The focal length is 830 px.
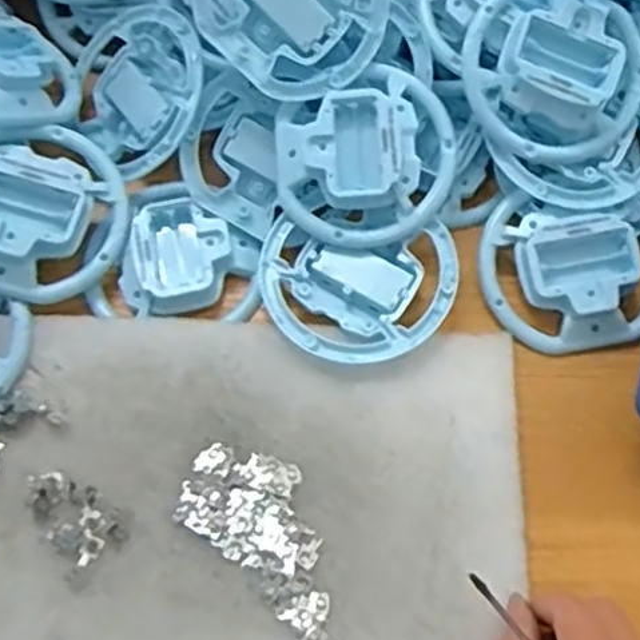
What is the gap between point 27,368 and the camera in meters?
0.443

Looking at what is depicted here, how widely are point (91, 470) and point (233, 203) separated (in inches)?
6.38

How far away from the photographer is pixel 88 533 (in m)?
0.408

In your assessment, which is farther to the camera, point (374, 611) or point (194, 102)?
point (194, 102)

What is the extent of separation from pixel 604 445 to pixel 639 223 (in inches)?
4.93

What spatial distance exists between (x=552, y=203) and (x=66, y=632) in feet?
1.062

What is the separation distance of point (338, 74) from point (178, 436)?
0.214 m

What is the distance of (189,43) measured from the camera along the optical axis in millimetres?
465

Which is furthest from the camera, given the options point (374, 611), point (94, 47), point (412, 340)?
point (94, 47)

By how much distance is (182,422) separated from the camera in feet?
1.410

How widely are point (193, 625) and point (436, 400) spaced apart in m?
0.159

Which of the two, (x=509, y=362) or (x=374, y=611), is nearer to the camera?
(x=374, y=611)

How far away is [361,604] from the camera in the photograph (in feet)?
1.292

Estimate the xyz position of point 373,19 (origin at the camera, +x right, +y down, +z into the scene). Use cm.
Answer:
(3.0, -16.8, 45.4)

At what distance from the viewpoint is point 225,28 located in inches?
17.55

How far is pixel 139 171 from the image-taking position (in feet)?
1.562

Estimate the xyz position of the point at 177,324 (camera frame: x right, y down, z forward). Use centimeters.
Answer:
(-7.7, 0.1, 45.5)

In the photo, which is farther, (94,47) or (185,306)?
(94,47)

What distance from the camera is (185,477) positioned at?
0.418m

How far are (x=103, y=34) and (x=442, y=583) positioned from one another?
37.1 centimetres

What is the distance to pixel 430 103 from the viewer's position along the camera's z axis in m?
0.461

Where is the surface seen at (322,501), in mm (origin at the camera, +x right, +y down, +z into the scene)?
(2, 88, 412)

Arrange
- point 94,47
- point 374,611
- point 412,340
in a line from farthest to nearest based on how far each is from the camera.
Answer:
point 94,47 > point 412,340 > point 374,611
